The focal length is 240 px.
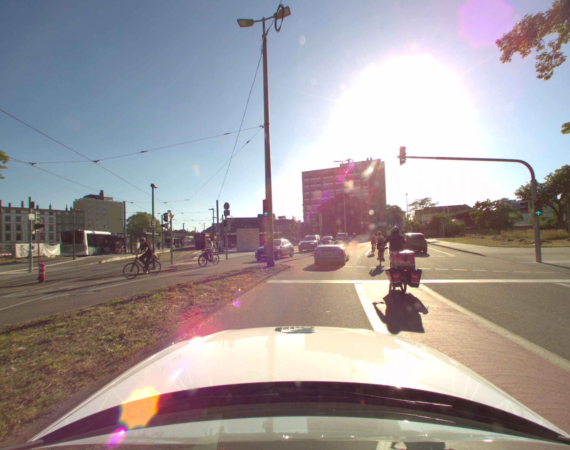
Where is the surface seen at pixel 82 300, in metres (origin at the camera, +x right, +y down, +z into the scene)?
(-5.52, 2.04, 6.66)

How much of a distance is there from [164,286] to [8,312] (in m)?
3.29

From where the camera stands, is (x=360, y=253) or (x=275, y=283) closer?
(x=275, y=283)

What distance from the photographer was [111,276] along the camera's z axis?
11.9m

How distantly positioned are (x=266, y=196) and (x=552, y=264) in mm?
13570

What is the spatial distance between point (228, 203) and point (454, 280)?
16.1 m

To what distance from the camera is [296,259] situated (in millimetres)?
16026

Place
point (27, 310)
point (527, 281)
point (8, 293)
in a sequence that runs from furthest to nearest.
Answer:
point (8, 293) → point (527, 281) → point (27, 310)

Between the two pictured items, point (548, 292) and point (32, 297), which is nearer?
point (548, 292)

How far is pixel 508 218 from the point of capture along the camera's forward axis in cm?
7130

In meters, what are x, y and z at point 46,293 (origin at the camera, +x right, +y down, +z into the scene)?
(-7.88, 2.24, 8.14)

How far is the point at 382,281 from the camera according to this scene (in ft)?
26.3

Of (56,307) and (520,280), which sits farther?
(520,280)

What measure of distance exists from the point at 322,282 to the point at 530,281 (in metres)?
6.51

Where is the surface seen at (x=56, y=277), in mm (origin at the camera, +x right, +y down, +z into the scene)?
(-11722, 2649, 12644)

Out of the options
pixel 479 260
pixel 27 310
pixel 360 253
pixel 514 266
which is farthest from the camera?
pixel 360 253

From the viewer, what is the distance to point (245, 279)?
808 cm

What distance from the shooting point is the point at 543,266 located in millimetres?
10551

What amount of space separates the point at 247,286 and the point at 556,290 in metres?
8.33

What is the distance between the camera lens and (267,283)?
790 cm

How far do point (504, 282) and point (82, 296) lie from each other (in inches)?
502

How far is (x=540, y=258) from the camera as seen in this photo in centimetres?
1318

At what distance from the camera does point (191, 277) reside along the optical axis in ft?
32.5
